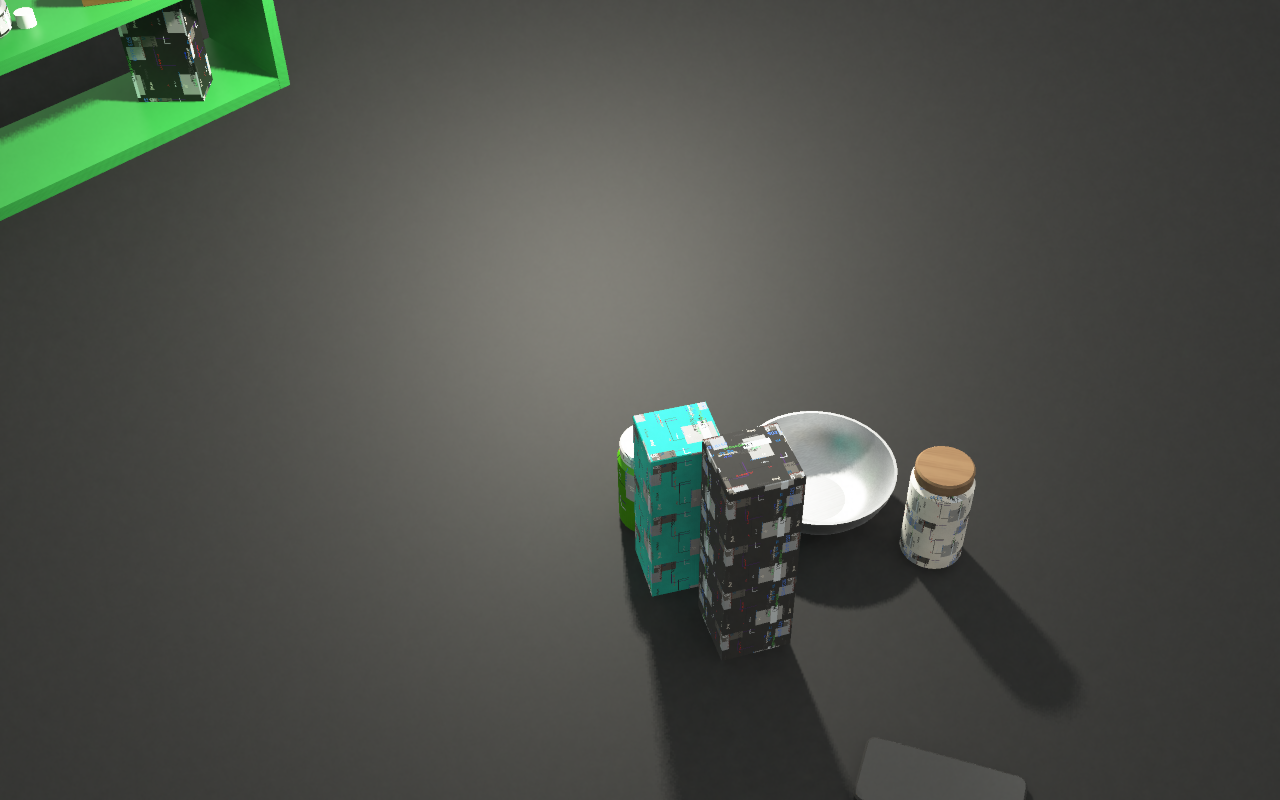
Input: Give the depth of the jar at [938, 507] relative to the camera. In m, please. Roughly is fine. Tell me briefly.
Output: Estimated at 1.4 m.
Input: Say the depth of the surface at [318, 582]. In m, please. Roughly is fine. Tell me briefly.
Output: 1.4 m, roughly.
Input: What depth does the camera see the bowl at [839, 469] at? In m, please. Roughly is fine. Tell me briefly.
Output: Close to 1.5 m.
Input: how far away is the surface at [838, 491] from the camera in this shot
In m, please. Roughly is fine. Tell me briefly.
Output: 1.5 m.
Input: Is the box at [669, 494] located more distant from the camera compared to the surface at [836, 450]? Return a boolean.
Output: False
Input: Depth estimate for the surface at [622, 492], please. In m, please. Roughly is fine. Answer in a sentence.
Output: It's about 1.5 m away.
